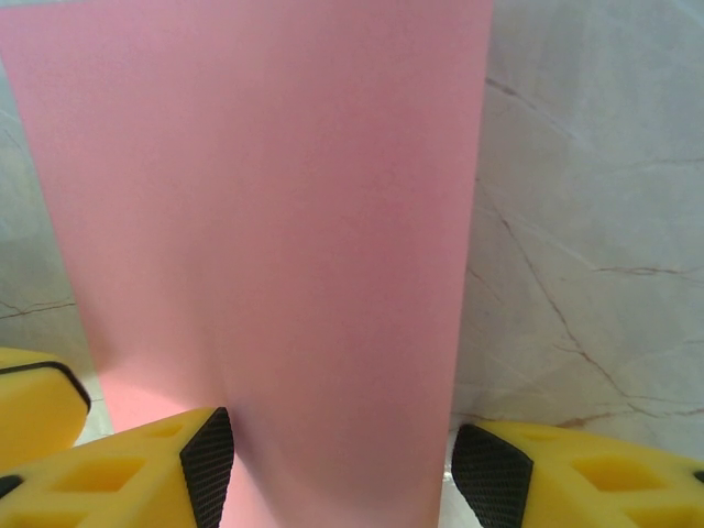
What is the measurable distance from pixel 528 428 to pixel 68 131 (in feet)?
0.315

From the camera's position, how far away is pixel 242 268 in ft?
0.249

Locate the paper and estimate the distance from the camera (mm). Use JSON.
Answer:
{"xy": [275, 220], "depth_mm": 70}

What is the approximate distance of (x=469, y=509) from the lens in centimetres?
8.7

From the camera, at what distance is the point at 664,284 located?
2.42 inches

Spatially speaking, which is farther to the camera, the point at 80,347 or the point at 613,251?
the point at 80,347

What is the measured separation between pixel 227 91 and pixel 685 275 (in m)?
0.071

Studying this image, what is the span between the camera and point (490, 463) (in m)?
0.077

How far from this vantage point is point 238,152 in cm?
6.8

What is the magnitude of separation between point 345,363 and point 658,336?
0.161ft

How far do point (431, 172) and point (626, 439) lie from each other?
0.057m

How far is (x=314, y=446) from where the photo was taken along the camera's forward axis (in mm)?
88

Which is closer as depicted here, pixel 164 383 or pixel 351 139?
pixel 351 139

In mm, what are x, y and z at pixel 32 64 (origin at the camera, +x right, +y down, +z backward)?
(-52, -33, -71)

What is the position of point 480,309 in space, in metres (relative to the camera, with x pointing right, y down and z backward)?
(0.022, 0.007, -0.070)

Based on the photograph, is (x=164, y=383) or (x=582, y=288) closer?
(x=582, y=288)

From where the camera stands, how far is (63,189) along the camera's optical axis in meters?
0.080

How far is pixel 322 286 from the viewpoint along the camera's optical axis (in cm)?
7.2
